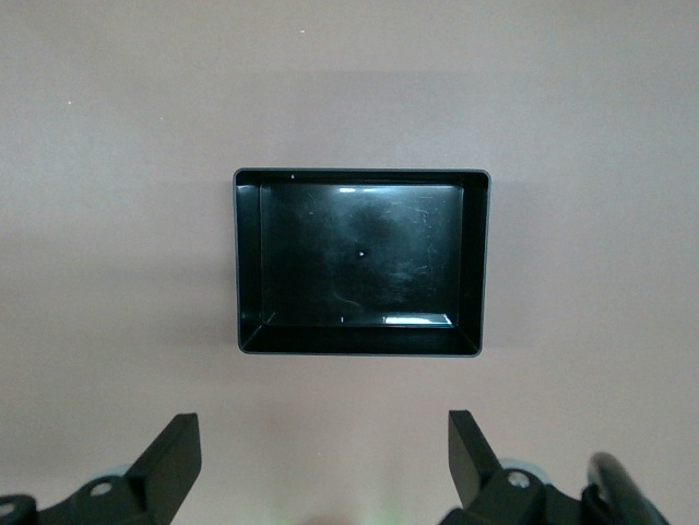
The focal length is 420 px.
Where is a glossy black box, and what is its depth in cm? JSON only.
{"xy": [363, 261], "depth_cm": 63.9}
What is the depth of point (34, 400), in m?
0.688
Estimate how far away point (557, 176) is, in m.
0.611
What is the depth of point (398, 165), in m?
0.616
